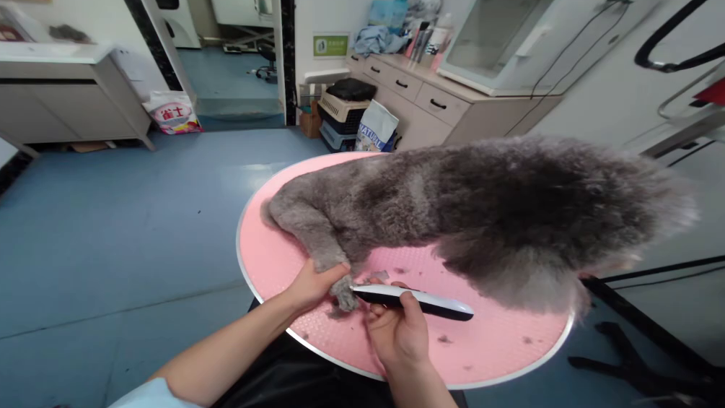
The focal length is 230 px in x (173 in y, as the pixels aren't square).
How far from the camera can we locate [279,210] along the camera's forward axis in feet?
1.276

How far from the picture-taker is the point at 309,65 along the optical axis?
6.099 feet

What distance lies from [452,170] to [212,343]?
1.308 ft

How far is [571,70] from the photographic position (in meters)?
1.169

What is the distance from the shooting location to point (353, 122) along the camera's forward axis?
1808 mm

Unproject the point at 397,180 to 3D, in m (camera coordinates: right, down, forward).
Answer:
(0.041, -0.038, 0.286)

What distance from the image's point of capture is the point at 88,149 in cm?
150.3

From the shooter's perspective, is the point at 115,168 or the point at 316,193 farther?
the point at 115,168

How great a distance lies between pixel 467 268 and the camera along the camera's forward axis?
0.242 metres

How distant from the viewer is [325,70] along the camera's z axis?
196.3 cm

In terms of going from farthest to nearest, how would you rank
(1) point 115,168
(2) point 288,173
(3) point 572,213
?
1. (1) point 115,168
2. (2) point 288,173
3. (3) point 572,213

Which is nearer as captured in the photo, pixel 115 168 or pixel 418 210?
pixel 418 210

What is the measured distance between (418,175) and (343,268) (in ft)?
0.659

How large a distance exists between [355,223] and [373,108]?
156.5cm

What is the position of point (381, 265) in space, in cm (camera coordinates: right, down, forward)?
(3.4, 16.1, 44.9)

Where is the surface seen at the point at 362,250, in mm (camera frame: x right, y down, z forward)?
(-1, 94, 344)

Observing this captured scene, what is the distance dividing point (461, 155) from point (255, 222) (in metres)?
0.407

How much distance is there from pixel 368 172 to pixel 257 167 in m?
1.877

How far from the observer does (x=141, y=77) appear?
1485mm

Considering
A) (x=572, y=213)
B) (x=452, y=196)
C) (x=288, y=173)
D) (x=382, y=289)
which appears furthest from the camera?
(x=288, y=173)

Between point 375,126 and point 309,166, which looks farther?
point 375,126

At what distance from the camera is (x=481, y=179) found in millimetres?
225

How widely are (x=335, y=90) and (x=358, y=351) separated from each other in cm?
196.0
